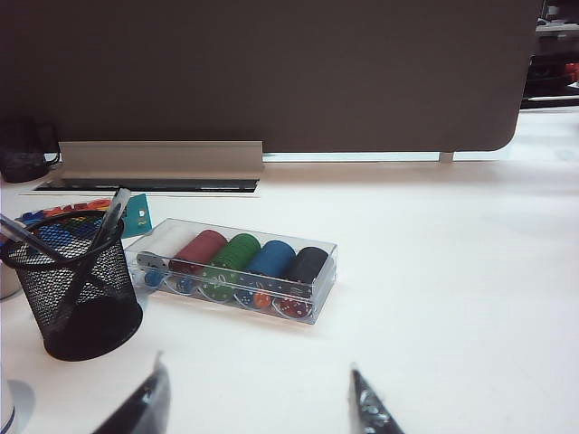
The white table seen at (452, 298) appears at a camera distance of 0.39 m.
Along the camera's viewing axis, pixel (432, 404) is 0.29 m out.
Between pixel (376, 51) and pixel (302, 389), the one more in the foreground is pixel (302, 389).
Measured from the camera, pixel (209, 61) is 0.67 m away.
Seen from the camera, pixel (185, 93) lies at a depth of 0.70 m.
